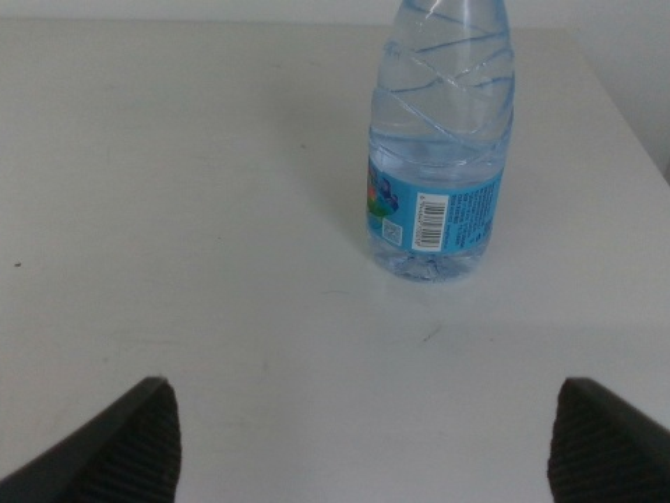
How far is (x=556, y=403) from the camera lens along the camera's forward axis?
0.264 m

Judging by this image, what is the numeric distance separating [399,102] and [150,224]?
0.165 m

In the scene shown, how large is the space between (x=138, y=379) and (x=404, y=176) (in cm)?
14.4

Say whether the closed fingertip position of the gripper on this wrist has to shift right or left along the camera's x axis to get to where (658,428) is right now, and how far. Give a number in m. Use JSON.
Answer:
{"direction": "right", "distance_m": 0.041}

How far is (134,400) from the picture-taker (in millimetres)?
104

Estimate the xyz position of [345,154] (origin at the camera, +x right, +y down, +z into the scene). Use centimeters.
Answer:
(0.7, -6.3, 41.1)

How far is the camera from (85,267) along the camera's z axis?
0.324 m

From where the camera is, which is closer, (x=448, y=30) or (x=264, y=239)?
(x=448, y=30)

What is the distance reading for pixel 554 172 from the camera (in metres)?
0.398

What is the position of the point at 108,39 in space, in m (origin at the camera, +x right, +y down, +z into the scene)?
(-0.193, -0.180, 0.541)

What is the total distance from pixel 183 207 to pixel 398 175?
0.144 m

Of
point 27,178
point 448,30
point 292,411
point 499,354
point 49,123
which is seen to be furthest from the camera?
point 49,123

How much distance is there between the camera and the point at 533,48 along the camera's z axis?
548 millimetres

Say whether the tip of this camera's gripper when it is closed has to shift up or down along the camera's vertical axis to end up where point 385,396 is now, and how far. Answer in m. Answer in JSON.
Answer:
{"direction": "down", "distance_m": 0.029}

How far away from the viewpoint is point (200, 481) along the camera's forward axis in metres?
0.236

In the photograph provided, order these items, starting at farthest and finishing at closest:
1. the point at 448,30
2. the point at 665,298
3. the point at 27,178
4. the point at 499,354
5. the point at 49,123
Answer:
the point at 49,123 > the point at 27,178 > the point at 665,298 > the point at 499,354 > the point at 448,30

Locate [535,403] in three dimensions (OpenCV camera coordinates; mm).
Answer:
(83, 63, 264)

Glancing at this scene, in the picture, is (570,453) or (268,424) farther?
(268,424)

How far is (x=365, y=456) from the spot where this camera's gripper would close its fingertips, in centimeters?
13.4

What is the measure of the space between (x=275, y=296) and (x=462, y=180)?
0.106m

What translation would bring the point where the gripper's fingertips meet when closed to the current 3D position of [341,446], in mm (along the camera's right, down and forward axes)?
(-4, 45, 129)

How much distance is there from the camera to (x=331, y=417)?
25.8cm

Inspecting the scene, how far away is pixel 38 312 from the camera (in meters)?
0.300

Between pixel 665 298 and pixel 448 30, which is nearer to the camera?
pixel 448 30

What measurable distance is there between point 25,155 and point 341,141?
20.2cm

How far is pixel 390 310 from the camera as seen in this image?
0.303 metres
